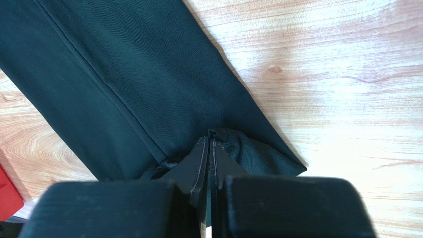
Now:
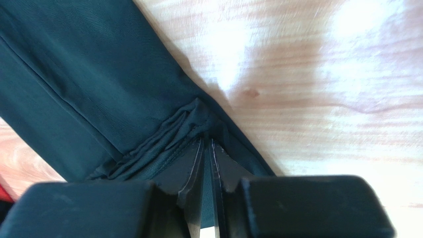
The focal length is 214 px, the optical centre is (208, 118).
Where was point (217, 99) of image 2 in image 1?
[245, 76]
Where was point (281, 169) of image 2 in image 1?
[298, 137]
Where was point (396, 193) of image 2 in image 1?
[393, 152]
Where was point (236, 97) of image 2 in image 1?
[262, 74]
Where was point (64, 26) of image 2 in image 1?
[114, 15]
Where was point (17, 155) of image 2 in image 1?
[37, 143]
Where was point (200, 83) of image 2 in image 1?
[232, 63]
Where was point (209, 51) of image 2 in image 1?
[242, 35]
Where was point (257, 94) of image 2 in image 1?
[280, 71]
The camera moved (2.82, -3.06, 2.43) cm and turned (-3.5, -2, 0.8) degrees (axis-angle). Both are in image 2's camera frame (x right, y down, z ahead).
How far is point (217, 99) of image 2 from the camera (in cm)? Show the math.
In image 1: (245, 76)
Lens distortion: small
With the camera's turn undone = (245, 76) rotated by (3.5, 2, -0.8) degrees = (253, 61)
Shift in y = 61 - 99 = -38 px
Pixels from centre = 61 - 118 = -57 px
Depth = (focal length × move down - pixels from centre × move ahead) / shift = (214 × (-3.06) - (-57) × 2.43) / (-38) = (-654.84 - (-138.51)) / (-38) = -516.33 / (-38) = 13.6 cm
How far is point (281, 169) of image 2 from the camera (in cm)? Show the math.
In image 1: (298, 137)
Lens distortion: small
With the camera's turn undone = (298, 137) rotated by (3.5, 2, -0.8) degrees = (307, 123)
Shift in y = 123 - 169 = -46 px
Pixels from centre = 123 - 118 = 5 px
Depth = (focal length × move down - pixels from centre × move ahead) / shift = (214 × (-3.06) - 5 × 2.43) / (-46) = (-654.84 - 12.15) / (-46) = -666.99 / (-46) = 14.5 cm
